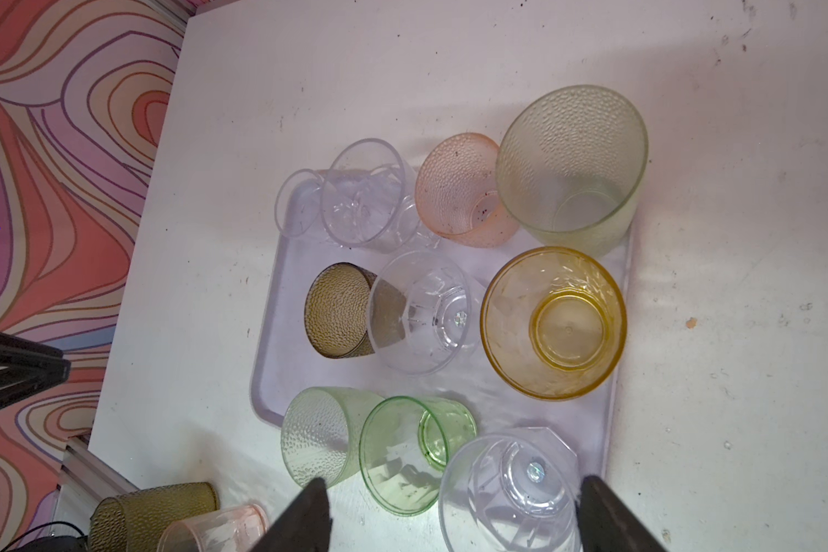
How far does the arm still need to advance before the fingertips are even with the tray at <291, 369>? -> The tray at <291, 369> is 0.275 metres ahead.
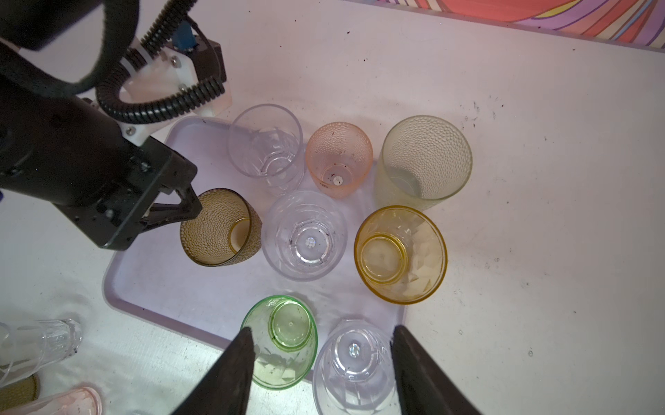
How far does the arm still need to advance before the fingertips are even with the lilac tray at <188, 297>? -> The lilac tray at <188, 297> is 0.159 metres ahead.
